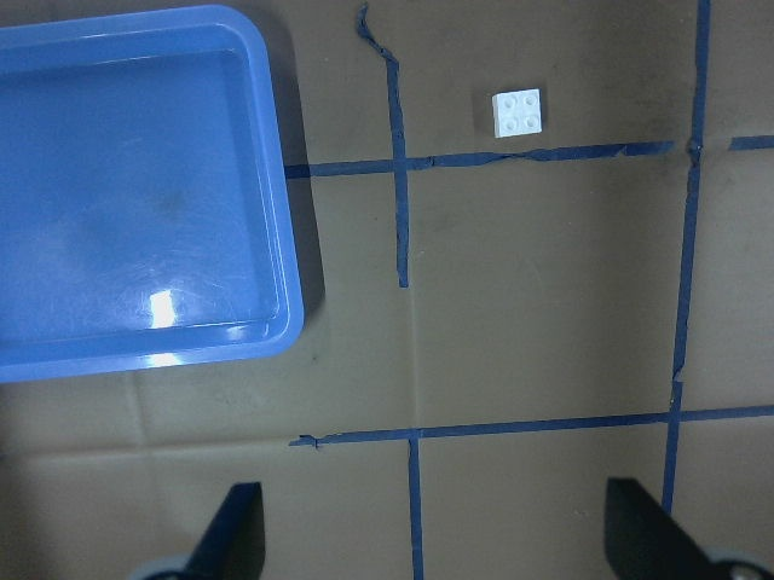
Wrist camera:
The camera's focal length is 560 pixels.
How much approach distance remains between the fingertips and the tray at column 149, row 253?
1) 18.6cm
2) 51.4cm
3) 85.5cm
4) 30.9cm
4
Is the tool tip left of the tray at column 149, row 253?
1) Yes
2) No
2
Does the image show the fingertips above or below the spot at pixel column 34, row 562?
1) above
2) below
1
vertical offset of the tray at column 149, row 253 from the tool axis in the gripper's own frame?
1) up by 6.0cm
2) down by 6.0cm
1
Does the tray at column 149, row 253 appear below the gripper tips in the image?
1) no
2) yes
1
